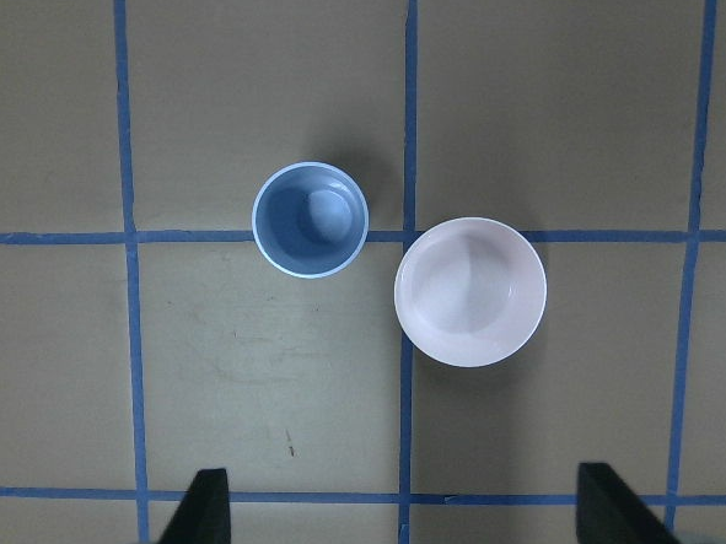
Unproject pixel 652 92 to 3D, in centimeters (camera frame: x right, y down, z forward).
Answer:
(23.8, -14.7, 47.1)

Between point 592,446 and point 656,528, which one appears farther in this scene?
point 592,446

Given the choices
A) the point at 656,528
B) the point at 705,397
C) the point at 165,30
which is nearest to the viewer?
the point at 656,528

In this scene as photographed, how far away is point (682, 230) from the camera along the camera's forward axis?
19.07 inches

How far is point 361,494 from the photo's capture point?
1.689 ft

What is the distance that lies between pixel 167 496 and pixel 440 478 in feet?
0.815

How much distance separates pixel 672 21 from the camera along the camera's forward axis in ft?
1.521

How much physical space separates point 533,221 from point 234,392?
300 mm

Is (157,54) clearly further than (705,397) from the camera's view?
No

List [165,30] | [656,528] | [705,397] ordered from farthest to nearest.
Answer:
[705,397] > [165,30] > [656,528]

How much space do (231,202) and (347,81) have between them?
14.0 centimetres

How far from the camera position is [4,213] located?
48.5 cm

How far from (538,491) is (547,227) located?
237 mm

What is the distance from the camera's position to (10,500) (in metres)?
0.517

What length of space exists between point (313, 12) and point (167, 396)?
0.351 metres

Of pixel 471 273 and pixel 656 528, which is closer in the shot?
pixel 656 528

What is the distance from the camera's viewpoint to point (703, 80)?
469 mm

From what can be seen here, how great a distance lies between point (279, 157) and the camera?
1.573 feet

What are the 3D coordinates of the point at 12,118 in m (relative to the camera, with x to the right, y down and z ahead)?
(-0.295, -0.130, 0.475)

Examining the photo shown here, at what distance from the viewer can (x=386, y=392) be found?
503 mm

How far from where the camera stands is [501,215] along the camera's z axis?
1.587 ft

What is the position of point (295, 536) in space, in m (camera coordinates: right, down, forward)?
(-0.062, 0.242, 0.520)

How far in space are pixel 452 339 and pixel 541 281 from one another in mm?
88
